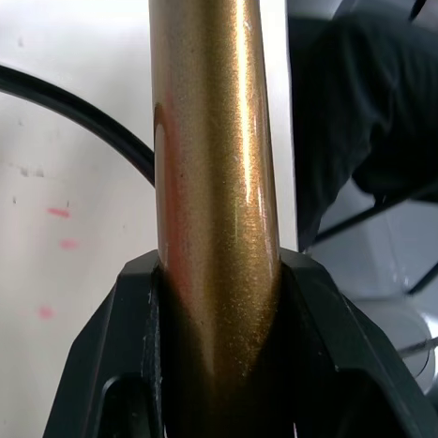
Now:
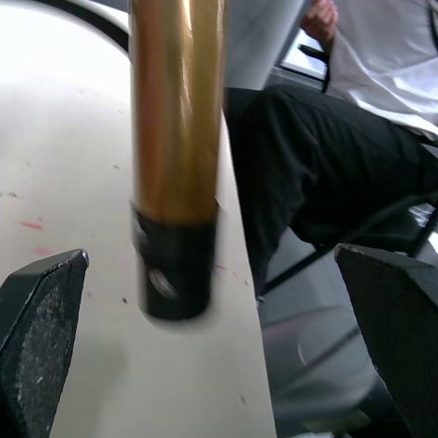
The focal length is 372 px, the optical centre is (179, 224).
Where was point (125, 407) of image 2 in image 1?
out of view
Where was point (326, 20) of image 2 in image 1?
out of view
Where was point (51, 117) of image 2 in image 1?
[88, 79]
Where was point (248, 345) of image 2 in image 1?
hidden
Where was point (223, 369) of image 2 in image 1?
hidden
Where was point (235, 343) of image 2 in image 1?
hidden
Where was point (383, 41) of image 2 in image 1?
out of view
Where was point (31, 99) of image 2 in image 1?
[67, 56]
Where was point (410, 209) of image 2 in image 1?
out of view
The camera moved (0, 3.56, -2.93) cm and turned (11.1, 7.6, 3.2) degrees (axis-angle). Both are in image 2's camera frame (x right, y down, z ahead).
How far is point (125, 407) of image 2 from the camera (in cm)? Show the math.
In image 1: out of view, so can't triangulate
Estimated depth ≈ 13.5 cm
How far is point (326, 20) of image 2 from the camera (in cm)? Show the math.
In image 1: out of view, so can't triangulate
Estimated depth ≈ 90.0 cm
